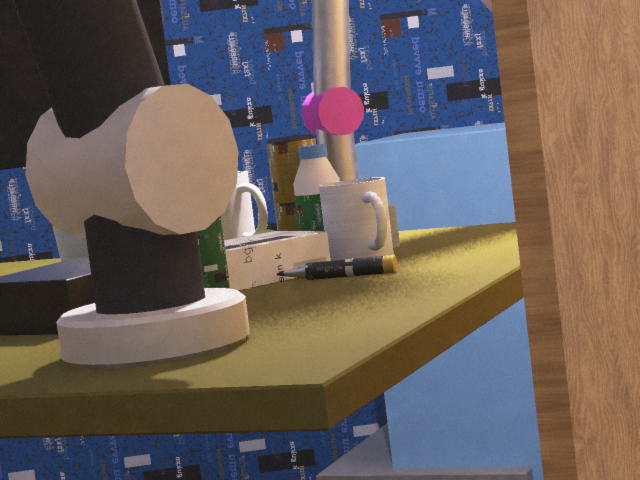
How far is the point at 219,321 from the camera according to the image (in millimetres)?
1074

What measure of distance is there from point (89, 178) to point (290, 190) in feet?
1.76

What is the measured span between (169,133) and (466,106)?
3.01m

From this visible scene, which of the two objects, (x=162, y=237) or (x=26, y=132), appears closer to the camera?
(x=162, y=237)

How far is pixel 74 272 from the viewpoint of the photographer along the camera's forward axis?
4.267 feet

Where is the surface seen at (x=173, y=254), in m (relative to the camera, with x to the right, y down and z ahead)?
(-0.107, 0.011, 1.083)

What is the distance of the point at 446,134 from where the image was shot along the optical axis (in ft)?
10.12

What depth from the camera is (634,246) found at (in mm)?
1043

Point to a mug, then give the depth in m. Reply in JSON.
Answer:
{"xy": [356, 218], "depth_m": 1.476}

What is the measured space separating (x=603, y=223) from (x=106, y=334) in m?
0.36

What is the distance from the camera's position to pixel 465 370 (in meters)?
3.14

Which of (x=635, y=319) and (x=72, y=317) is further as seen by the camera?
(x=72, y=317)

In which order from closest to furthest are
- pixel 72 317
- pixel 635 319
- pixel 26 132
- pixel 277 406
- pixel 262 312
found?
pixel 277 406 → pixel 635 319 → pixel 72 317 → pixel 262 312 → pixel 26 132

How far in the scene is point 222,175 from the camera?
1095mm

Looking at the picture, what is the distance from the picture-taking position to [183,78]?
395.4cm

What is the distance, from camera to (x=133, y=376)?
1.02 m

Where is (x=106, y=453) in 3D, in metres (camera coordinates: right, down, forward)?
(-0.583, 0.583, 4.035)

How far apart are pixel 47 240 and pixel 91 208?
295.0cm
